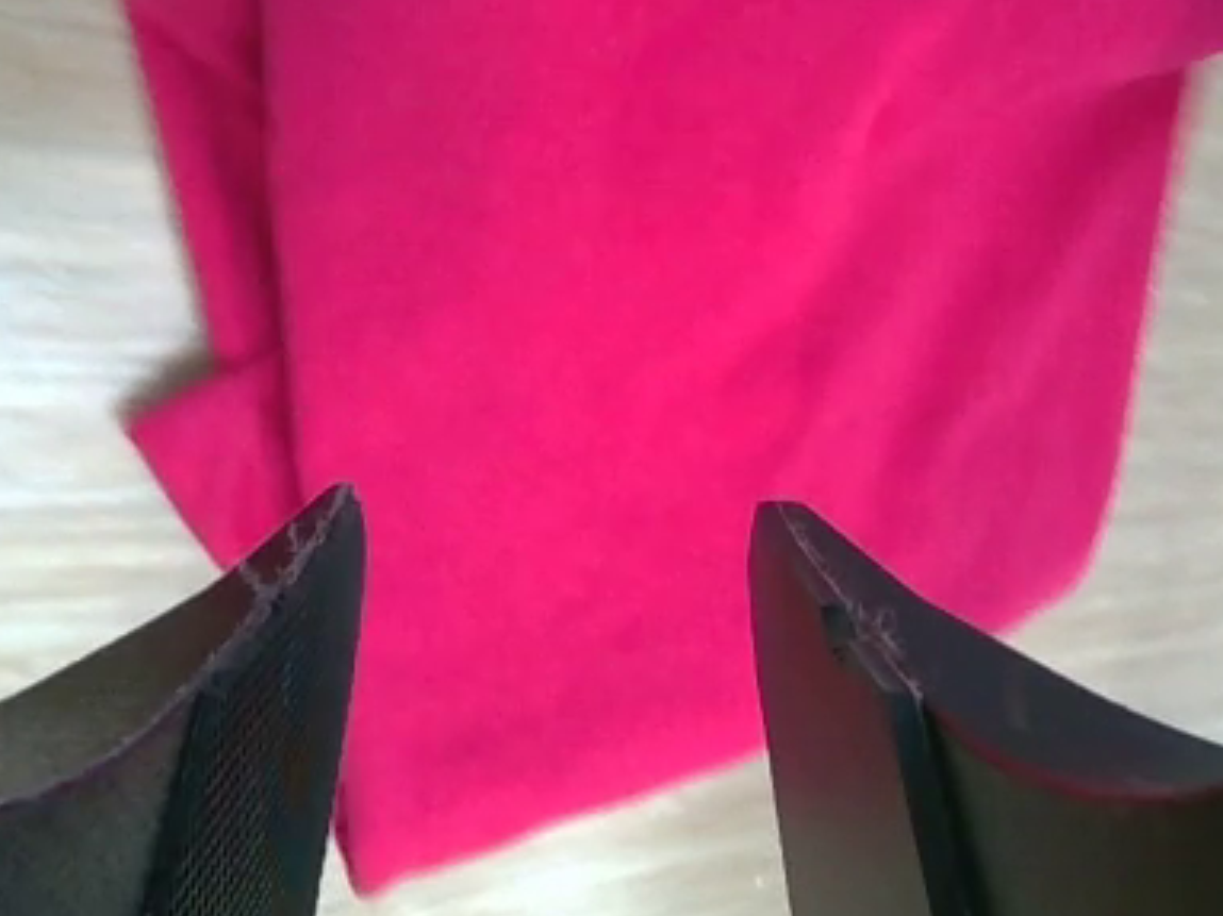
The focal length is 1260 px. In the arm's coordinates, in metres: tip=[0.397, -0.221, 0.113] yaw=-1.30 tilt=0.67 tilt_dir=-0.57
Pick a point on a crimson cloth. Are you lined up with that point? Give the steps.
Crimson cloth: at (659, 164)
Where the gripper would land if lowered vertically: (339, 301)
Error right in the image ≈ 0.059 m
Error up in the image ≈ 0.016 m
Image right, in the arm's axes = (cos(yaw), sin(yaw)) = (cos(-1.30), sin(-1.30)) = (0.267, -0.964)
Image up, in the arm's axes = (-sin(yaw), cos(yaw)) = (0.964, 0.267)
Move = error right · image right + error up · image up = 0.059 · (0.267, -0.964) + 0.016 · (0.964, 0.267) = (0.031, -0.053) m
Goal = tip + move = (0.397, -0.221) + (0.031, -0.053) = (0.428, -0.274) m
Length of the move = √(0.031² + (-0.053)²) = 0.061 m
Lined up (within 0.02 m)? 0.061 ≥ 0.02, so no
